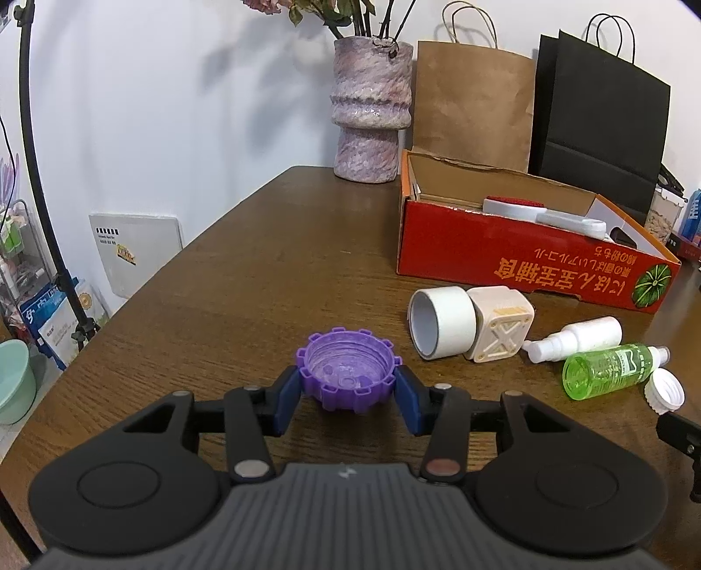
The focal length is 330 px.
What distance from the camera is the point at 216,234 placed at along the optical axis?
1.129 ft

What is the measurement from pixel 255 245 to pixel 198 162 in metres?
0.501

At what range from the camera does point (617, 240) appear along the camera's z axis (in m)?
0.342

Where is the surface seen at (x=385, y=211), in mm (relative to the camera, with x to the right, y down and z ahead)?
(47, -105, 412)

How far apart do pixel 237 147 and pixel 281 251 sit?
45.5 centimetres

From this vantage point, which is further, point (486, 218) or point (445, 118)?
point (445, 118)

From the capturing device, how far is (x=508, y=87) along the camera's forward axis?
41.2 cm

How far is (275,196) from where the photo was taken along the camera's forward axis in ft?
1.470

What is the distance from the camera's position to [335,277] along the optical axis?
0.927 feet

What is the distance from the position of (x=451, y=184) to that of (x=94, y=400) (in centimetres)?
48.5

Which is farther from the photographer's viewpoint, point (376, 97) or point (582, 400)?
point (376, 97)

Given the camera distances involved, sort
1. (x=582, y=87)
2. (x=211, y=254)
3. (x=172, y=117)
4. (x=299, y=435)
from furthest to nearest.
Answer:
1. (x=172, y=117)
2. (x=582, y=87)
3. (x=211, y=254)
4. (x=299, y=435)

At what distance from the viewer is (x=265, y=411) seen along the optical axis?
0.099 m

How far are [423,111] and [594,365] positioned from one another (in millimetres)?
483

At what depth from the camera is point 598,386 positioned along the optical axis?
0.159 metres

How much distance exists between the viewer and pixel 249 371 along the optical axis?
19.3 cm

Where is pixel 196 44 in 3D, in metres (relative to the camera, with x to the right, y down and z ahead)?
(-0.334, -0.541, 0.502)

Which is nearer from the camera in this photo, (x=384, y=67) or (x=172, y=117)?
(x=384, y=67)

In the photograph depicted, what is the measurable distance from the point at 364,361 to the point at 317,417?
4.2cm

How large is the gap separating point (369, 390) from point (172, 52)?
31.95 inches

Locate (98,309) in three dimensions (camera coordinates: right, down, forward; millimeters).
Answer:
(-1012, 69, 1034)

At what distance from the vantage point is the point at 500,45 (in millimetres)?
416

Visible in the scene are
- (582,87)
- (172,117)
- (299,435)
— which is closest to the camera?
(299,435)
